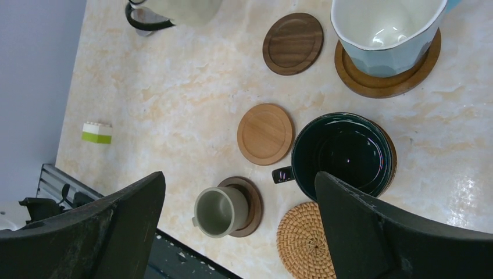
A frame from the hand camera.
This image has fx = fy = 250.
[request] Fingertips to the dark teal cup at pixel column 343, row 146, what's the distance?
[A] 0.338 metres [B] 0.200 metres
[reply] B
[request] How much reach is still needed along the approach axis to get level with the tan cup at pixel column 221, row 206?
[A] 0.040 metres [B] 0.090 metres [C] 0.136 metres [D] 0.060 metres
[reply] B
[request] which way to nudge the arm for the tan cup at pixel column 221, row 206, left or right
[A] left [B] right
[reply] A
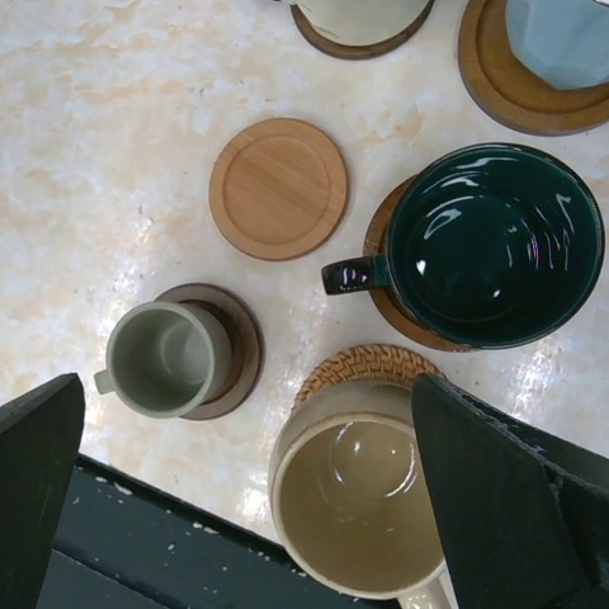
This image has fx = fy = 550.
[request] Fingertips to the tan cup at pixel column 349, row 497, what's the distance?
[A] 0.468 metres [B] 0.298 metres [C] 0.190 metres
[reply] C
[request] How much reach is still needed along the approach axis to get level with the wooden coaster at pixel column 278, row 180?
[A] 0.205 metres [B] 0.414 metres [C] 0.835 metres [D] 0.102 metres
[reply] A
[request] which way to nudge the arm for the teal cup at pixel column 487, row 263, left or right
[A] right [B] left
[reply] A
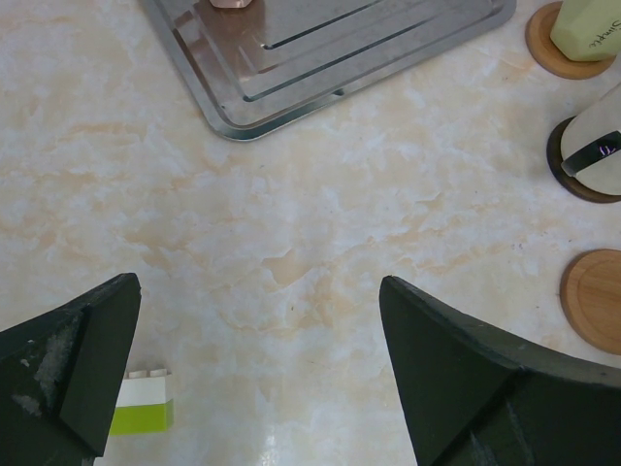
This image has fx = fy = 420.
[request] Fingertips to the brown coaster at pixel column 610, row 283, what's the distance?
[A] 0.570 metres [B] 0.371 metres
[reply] B
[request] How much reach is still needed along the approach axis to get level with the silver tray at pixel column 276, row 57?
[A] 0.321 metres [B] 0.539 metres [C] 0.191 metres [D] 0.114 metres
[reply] A
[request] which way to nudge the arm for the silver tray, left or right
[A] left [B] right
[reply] B
